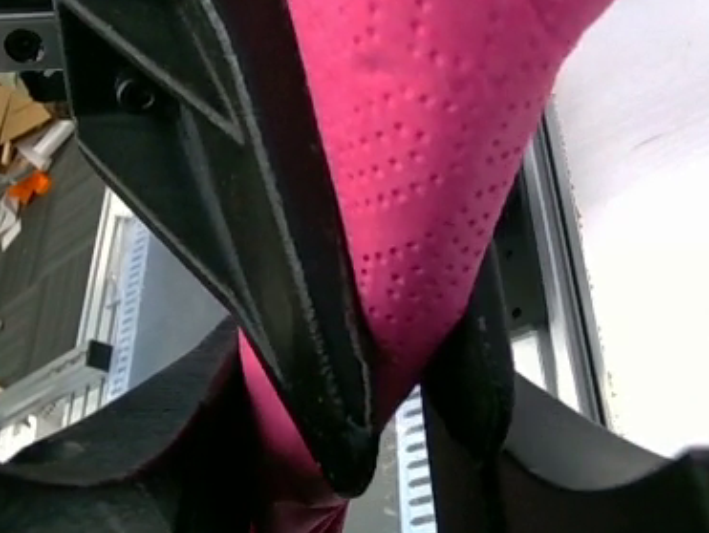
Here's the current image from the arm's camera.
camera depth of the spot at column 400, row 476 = 47.5 cm
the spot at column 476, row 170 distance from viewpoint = 6.0 cm
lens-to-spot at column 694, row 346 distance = 37.5 cm
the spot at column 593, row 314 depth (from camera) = 42.0 cm
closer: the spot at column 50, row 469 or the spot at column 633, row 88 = the spot at column 50, row 469
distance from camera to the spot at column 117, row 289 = 82.4 cm
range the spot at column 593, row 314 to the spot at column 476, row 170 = 38.2 cm
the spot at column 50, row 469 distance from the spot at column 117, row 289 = 79.2 cm
